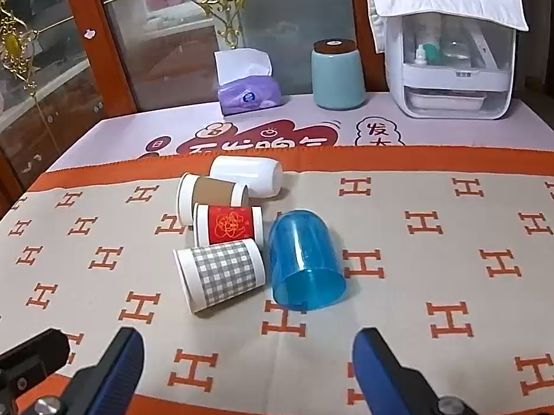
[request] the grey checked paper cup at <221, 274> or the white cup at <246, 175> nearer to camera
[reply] The grey checked paper cup.
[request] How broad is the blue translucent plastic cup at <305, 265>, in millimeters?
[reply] About 69 millimeters.
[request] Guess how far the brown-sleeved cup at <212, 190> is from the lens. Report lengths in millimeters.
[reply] About 465 millimeters.
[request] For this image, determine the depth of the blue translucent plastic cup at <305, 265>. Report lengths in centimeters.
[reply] About 34.1 centimeters.
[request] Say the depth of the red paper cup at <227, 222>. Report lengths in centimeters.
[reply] About 41.4 centimeters.
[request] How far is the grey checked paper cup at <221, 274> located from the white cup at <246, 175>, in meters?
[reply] About 0.180 meters.
